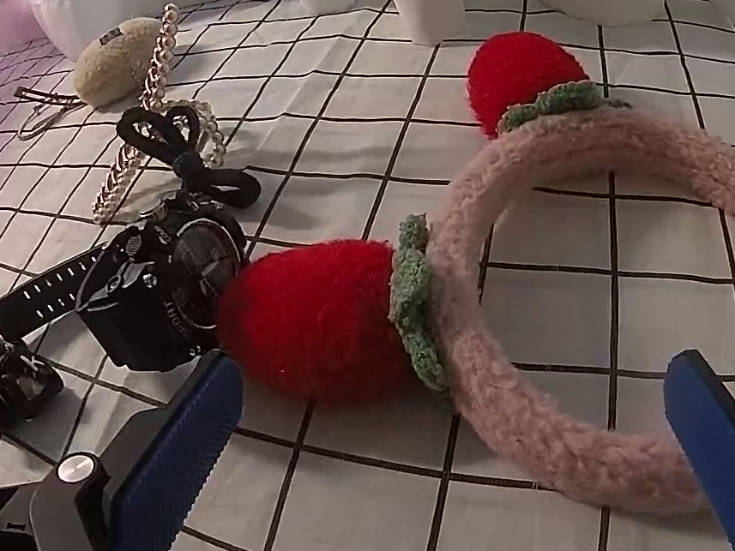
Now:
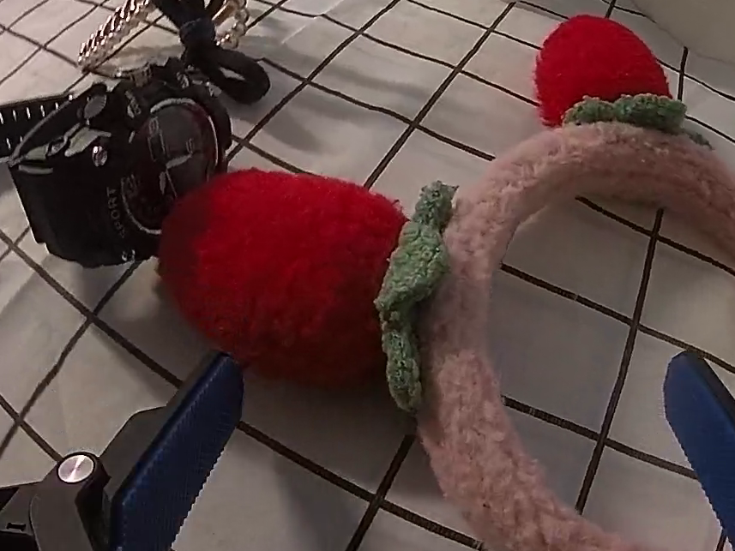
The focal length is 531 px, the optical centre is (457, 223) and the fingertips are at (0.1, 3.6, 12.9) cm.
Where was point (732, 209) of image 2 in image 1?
[667, 150]
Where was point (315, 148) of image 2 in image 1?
[313, 224]
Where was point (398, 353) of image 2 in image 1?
[417, 348]
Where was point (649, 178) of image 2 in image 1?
[585, 151]
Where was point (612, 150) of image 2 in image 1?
[544, 141]
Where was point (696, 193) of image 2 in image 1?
[631, 148]
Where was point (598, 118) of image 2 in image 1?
[524, 120]
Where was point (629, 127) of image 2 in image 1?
[552, 117]
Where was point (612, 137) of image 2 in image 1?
[540, 130]
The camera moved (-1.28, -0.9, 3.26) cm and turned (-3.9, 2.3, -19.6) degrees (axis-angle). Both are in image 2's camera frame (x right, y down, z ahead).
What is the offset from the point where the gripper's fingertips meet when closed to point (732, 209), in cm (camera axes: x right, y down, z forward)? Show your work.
Match in image 1: (667, 150)
Lens distortion: too large to triangulate
Depth by eye ≈ 16.6 cm
Right of the camera ≈ 9.6 cm
Down from the camera ≈ -0.5 cm
Offset = (right, down, depth) - fingertips = (9.6, -0.5, 16.6) - (0.1, 3.6, 12.9) = (9.5, -4.1, 3.7) cm
Would the fingertips close on that exact spot? no
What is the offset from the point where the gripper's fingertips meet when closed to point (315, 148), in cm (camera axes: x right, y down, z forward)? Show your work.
Match in image 1: (313, 224)
Lens distortion: too large to triangulate
Depth by eye ≈ 17.5 cm
Right of the camera = (x - centre x) × depth / focal length = (315 - 457) × 17.5 / 531 = -4.7 cm
Down from the camera = (y - centre y) × depth / focal length = (148 - 223) × 17.5 / 531 = -2.5 cm
Offset = (right, down, depth) - fingertips = (-4.7, -2.5, 17.5) - (0.1, 3.6, 12.9) = (-4.8, -6.1, 4.6) cm
Would the fingertips close on that exact spot? no
